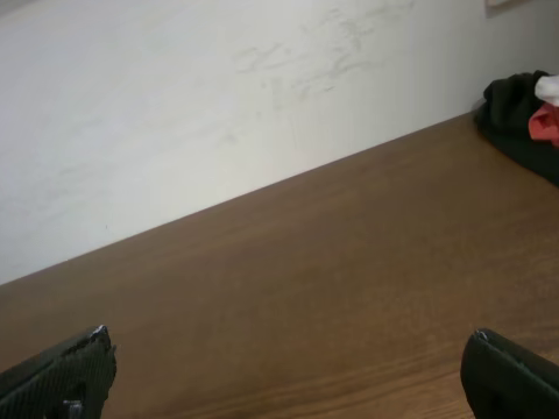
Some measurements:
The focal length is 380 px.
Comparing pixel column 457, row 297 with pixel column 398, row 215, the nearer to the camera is pixel column 457, row 297.
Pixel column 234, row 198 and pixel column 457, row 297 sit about 41.9 centimeters from each other.
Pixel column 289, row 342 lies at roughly 33.2 centimeters from the camera.
